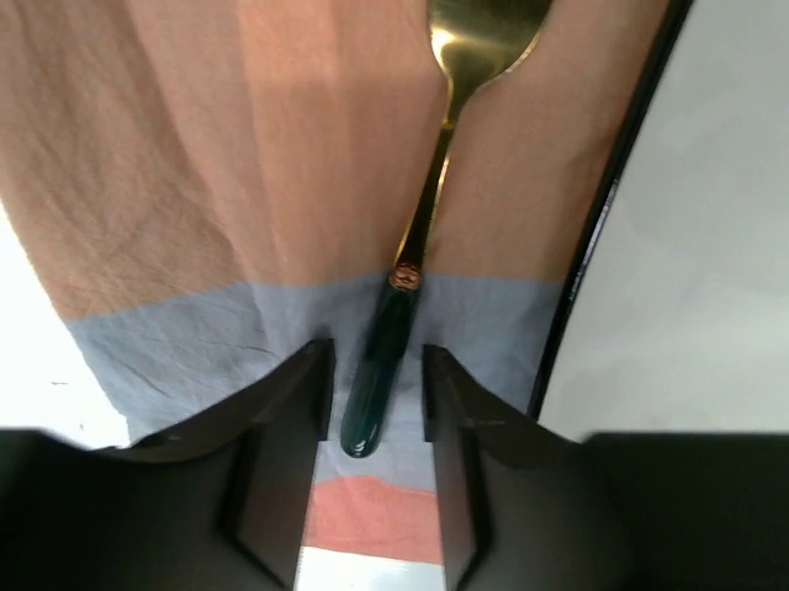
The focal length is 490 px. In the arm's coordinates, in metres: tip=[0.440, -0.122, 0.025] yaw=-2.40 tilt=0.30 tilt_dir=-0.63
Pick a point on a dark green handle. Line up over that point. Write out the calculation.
Dark green handle: at (390, 329)
Going straight down, the gripper lands at: (374, 354)
Error right in the picture ≈ 0.005 m
Error up in the picture ≈ 0.016 m
Picture right, in the arm's axes = (cos(yaw), sin(yaw)) = (cos(-2.40), sin(-2.40)) = (-0.737, -0.675)
Picture up, in the arm's axes = (-sin(yaw), cos(yaw)) = (0.675, -0.737)
Move = error right · picture right + error up · picture up = 0.005 · (-0.737, -0.675) + 0.016 · (0.675, -0.737) = (0.007, -0.015) m
Target = tip + move = (0.440, -0.122) + (0.007, -0.015) = (0.447, -0.137) m
Length of the move = √(0.007² + (-0.015)²) = 0.017 m
Lined up already (within 0.02 m)? 0.017 < 0.02, so yes
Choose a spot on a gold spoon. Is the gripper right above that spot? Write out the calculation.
Gold spoon: at (481, 37)
Going straight down, the gripper lands at: (374, 354)
Error right in the picture ≈ 0.022 m
Error up in the picture ≈ 0.088 m
Picture right, in the arm's axes = (cos(yaw), sin(yaw)) = (cos(-2.40), sin(-2.40)) = (-0.737, -0.675)
Picture up, in the arm's axes = (-sin(yaw), cos(yaw)) = (0.675, -0.737)
Move = error right · picture right + error up · picture up = 0.022 · (-0.737, -0.675) + 0.088 · (0.675, -0.737) = (0.043, -0.080) m
Target = tip + move = (0.440, -0.122) + (0.043, -0.080) = (0.483, -0.202) m
Length of the move = √(0.043² + (-0.080)²) = 0.091 m
Lined up (within 0.02 m)? 0.091 ≥ 0.02, so no
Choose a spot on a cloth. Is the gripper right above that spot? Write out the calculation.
Cloth: at (215, 160)
Going straight down, the gripper lands at: (374, 354)
Error right in the picture ≈ -0.033 m
Error up in the picture ≈ 0.064 m
Picture right, in the arm's axes = (cos(yaw), sin(yaw)) = (cos(-2.40), sin(-2.40)) = (-0.737, -0.675)
Picture up, in the arm's axes = (-sin(yaw), cos(yaw)) = (0.675, -0.737)
Move = error right · picture right + error up · picture up = -0.033 · (-0.737, -0.675) + 0.064 · (0.675, -0.737) = (0.068, -0.025) m
Target = tip + move = (0.440, -0.122) + (0.068, -0.025) = (0.508, -0.147) m
Length of the move = √(0.068² + (-0.025)²) = 0.072 m
Lined up (within 0.02 m)? 0.072 ≥ 0.02, so no
